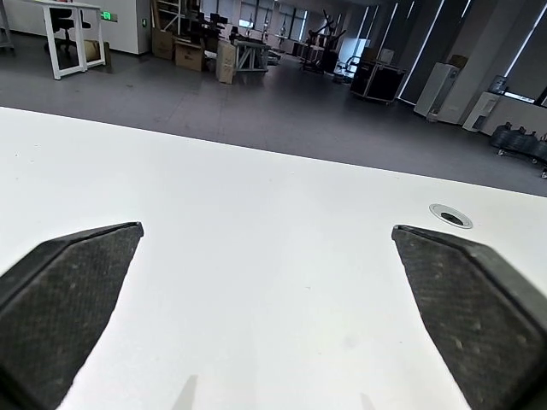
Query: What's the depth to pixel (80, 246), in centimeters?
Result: 6.7
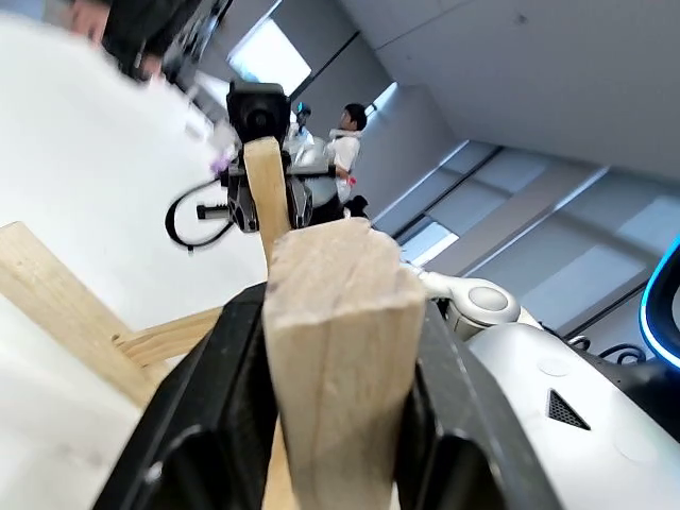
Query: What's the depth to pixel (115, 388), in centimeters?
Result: 25.1
